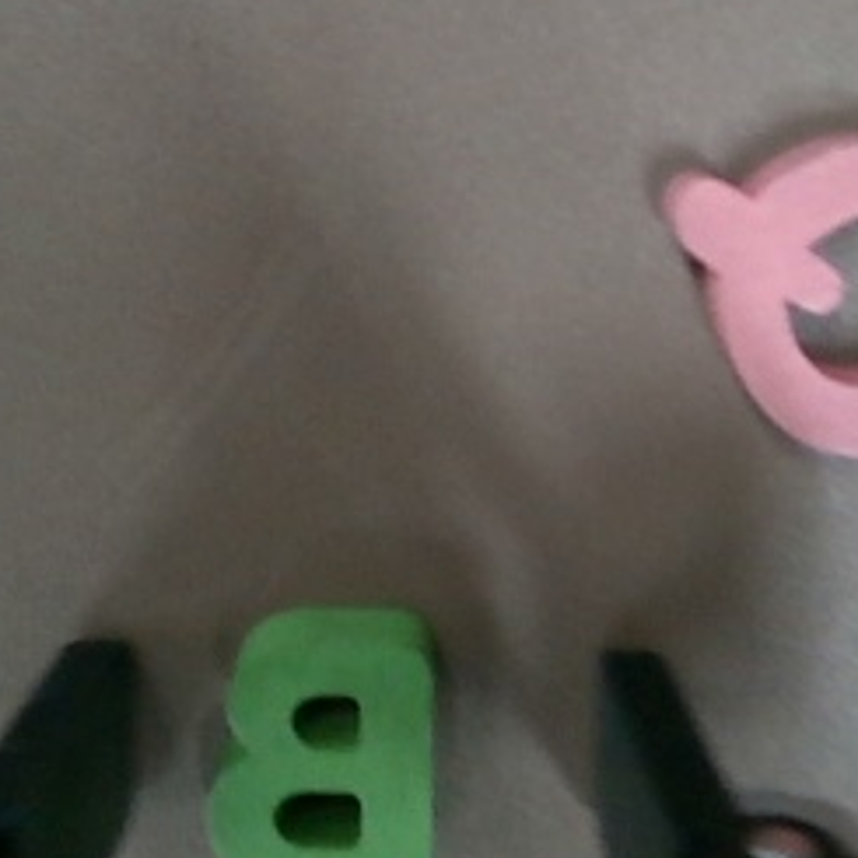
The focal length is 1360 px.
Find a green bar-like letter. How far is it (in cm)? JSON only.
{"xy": [323, 796], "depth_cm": 15.0}
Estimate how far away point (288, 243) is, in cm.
14.1
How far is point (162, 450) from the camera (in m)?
0.146
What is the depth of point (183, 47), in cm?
13.7
